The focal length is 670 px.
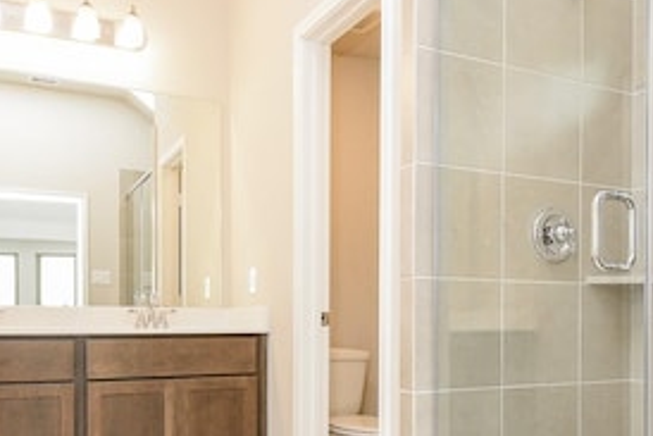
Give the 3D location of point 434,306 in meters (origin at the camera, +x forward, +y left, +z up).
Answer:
(1.96, -0.32, -0.27)

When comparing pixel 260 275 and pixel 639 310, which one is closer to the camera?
pixel 639 310

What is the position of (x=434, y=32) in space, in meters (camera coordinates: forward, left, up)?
(2.07, -0.32, 0.52)

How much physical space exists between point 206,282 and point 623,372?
1.93 meters

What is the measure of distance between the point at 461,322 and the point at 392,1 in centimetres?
99

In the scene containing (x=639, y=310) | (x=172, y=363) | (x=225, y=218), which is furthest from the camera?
(x=225, y=218)

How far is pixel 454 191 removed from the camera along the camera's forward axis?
2007 millimetres

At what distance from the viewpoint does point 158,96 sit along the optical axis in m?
3.23

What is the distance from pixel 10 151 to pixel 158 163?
0.62 metres

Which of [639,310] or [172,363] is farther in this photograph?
[172,363]

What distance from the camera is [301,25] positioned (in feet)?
8.69

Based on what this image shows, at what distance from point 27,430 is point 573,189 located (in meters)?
2.03

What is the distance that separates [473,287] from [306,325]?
0.75 meters

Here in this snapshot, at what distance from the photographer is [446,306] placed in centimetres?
195

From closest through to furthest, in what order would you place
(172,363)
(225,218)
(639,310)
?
(639,310), (172,363), (225,218)

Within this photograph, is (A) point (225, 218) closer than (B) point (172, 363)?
No

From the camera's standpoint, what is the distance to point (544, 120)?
2.02 meters

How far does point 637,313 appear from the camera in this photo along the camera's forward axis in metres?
1.80

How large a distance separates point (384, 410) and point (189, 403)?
3.23 ft

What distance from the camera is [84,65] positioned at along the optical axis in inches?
123

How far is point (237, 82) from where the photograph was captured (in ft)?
10.8

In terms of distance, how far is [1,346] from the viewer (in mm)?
2363

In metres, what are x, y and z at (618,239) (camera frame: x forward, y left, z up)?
(1.93, -0.84, -0.07)
